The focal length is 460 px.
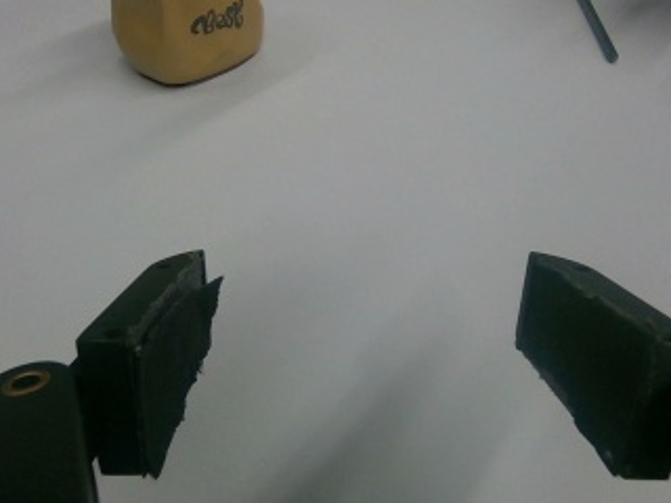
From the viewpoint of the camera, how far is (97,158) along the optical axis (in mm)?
211

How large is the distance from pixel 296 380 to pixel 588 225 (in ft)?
0.502

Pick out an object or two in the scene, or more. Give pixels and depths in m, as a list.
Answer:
- cup [187, 36]: 0.229 m

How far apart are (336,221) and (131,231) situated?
87 millimetres

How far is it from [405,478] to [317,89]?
206 millimetres

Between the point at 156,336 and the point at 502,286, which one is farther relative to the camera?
the point at 502,286

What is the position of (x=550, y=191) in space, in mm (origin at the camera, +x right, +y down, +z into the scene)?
(105, -29, 224)

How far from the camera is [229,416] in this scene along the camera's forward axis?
0.145 m

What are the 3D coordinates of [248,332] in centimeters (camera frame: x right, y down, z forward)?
(-3.2, 2.9, 16.4)

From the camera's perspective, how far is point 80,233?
0.603 ft

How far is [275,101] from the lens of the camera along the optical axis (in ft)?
0.820

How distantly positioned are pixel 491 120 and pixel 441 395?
16.7cm

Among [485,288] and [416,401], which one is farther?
[485,288]

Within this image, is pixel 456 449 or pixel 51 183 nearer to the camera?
pixel 456 449

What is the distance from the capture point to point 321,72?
0.890 feet

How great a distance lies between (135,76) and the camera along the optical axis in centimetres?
25.4

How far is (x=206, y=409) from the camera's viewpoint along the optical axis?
146mm

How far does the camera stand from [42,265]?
17.3 cm
